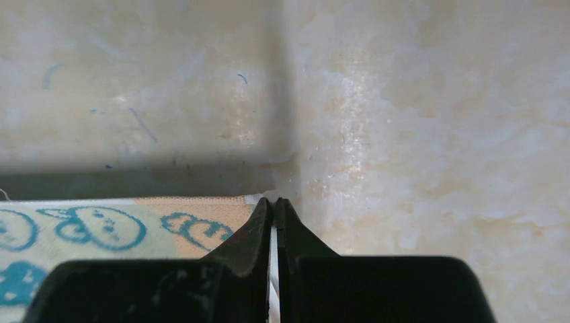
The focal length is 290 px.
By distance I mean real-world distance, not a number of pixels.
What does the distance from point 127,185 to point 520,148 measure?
0.799ft

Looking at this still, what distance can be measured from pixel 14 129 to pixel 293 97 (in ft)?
0.55

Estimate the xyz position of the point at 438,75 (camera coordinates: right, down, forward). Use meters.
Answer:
(0.083, -0.047, 0.156)

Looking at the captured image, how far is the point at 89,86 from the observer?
16.1 cm

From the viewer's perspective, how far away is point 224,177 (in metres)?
0.18

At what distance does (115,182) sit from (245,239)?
0.449 feet

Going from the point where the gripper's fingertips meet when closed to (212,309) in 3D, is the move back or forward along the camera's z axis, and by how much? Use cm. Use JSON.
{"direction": "back", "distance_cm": 11.7}

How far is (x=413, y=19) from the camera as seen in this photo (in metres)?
0.14

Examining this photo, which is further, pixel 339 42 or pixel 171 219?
pixel 171 219

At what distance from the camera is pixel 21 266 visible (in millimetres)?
214

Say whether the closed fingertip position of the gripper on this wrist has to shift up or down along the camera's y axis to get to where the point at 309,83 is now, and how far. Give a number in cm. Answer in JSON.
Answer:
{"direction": "up", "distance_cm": 6.4}

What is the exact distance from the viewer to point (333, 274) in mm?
33

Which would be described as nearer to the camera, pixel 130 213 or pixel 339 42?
pixel 339 42

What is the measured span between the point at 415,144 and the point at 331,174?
53 mm

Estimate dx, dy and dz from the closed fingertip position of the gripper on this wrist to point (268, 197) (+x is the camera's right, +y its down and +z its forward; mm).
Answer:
(-7, 1, 38)

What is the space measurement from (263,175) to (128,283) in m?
0.15

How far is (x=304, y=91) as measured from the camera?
160mm

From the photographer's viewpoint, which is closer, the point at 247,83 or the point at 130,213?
the point at 247,83

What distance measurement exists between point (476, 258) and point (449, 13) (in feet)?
0.54

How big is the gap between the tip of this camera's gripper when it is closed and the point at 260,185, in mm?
38

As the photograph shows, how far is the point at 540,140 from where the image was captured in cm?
16.9

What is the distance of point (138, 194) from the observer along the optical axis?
188 millimetres

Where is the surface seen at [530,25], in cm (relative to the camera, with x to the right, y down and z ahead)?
(12.4, -7.0, 14.5)

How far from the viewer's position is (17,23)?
0.15m

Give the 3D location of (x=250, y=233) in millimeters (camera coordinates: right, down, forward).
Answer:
(-11, 23, 95)
